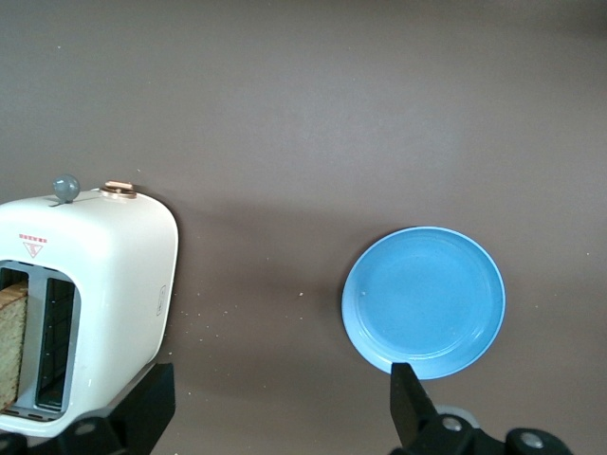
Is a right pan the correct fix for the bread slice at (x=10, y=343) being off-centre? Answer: no
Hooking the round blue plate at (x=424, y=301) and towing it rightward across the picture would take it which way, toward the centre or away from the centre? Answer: away from the centre
